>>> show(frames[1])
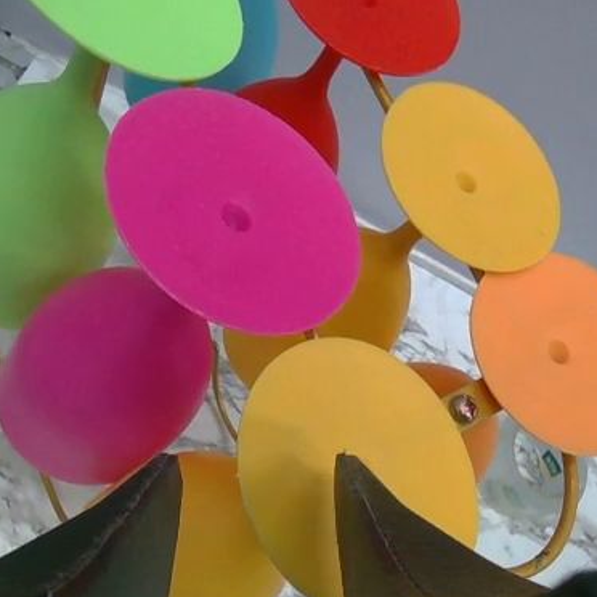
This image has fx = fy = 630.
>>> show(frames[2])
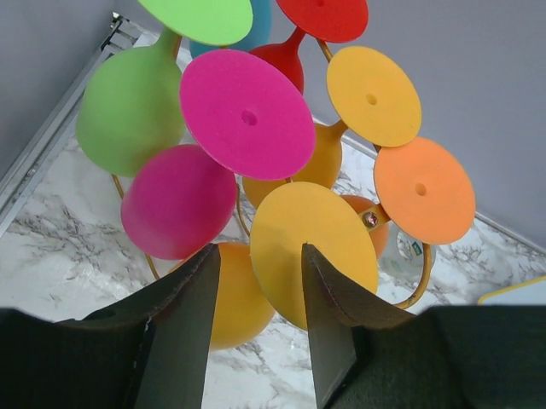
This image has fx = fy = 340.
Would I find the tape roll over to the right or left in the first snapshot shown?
Right.
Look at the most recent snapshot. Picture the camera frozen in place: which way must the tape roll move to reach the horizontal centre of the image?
Left.
